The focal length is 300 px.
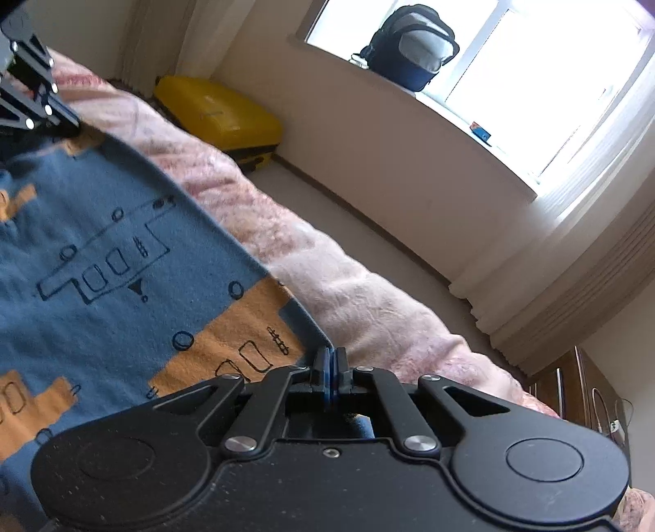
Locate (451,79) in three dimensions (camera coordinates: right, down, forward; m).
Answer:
(0.697, -1.178, 1.430)

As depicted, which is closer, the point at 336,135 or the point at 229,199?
the point at 229,199

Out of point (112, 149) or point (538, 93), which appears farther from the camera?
point (538, 93)

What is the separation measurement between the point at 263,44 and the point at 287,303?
1.551m

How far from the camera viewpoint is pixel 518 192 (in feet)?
3.488

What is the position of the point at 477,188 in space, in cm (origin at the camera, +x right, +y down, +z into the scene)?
(60.4, -38.0, 114.4)

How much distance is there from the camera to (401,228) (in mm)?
1408

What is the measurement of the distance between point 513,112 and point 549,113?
23.1cm

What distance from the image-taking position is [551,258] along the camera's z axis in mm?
1002

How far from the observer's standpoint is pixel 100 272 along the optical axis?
124 mm

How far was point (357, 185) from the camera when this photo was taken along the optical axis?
139.5 cm

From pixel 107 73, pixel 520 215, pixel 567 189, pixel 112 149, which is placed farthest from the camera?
pixel 107 73

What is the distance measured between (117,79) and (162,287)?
2395 mm

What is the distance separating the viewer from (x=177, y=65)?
1287mm

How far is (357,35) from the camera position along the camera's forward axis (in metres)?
1.316

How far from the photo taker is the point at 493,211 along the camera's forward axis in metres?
1.157

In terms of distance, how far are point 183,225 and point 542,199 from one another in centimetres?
131.6

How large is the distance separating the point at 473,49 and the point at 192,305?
197.1 cm

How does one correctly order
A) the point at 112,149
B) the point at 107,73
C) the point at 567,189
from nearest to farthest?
1. the point at 112,149
2. the point at 567,189
3. the point at 107,73

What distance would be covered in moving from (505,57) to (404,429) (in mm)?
1994

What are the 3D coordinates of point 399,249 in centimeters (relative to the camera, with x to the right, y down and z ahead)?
(33.5, -15.2, 151.0)

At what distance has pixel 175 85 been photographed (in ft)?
3.804

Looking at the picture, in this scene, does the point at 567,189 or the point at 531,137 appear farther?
the point at 531,137
